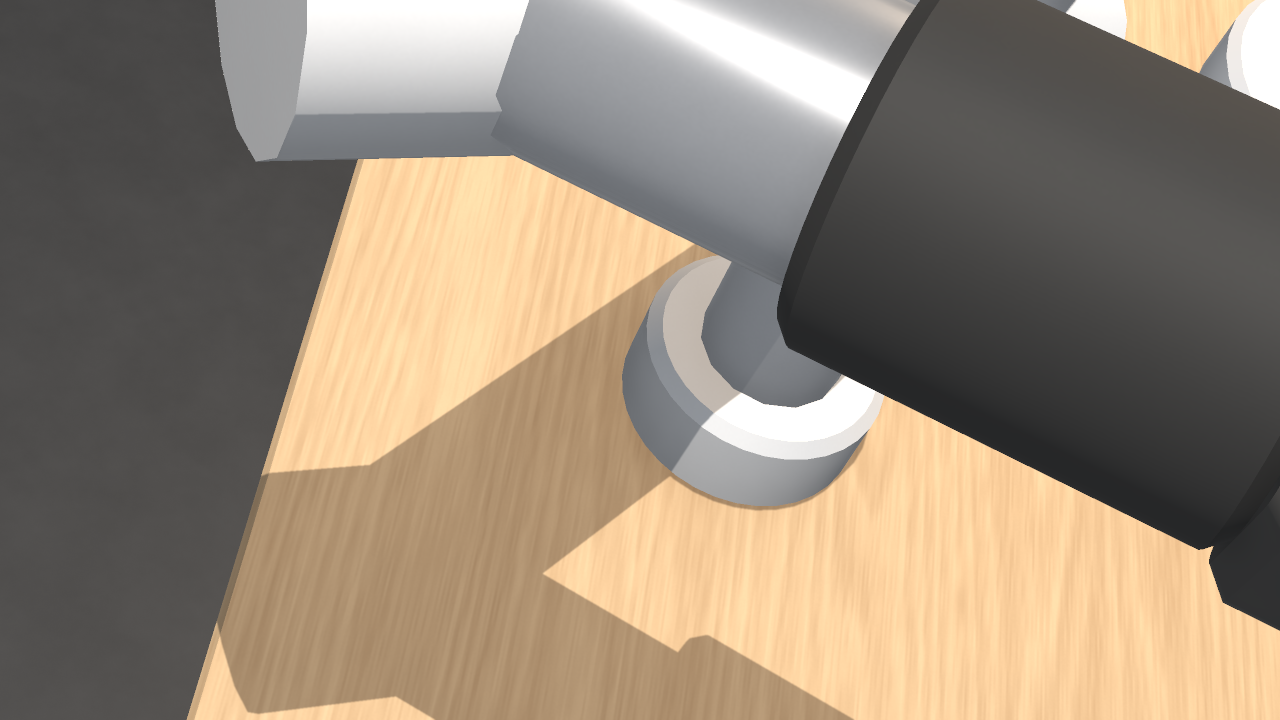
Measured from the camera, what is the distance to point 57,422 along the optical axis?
5.376ft

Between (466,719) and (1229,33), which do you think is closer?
(466,719)

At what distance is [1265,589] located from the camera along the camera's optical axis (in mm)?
303

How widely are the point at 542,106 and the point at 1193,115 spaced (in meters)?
0.093

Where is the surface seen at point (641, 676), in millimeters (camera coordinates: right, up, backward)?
(0, -93, -626)

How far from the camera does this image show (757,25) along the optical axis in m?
0.305

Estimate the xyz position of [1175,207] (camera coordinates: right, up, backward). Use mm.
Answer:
(72, 20, -286)

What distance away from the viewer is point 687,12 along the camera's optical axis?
1.005ft

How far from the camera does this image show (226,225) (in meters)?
1.799

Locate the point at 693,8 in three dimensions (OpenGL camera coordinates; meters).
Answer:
(0.008, 0.051, -0.307)

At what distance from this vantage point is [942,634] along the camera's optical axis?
0.667m

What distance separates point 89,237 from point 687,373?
1197 mm

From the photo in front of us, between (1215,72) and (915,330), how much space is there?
58.4 cm

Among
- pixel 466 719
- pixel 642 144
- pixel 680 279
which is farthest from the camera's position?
pixel 680 279

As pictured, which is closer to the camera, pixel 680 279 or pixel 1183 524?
pixel 1183 524

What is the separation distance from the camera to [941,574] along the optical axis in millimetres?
681

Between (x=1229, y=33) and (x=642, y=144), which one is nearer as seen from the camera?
(x=642, y=144)

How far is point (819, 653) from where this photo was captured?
2.130 feet

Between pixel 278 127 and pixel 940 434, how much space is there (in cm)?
43.3

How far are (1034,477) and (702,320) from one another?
0.440 ft

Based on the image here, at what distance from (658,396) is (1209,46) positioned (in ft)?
1.164

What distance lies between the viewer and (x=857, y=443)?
26.29 inches

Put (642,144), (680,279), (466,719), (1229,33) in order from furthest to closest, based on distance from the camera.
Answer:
(1229,33)
(680,279)
(466,719)
(642,144)
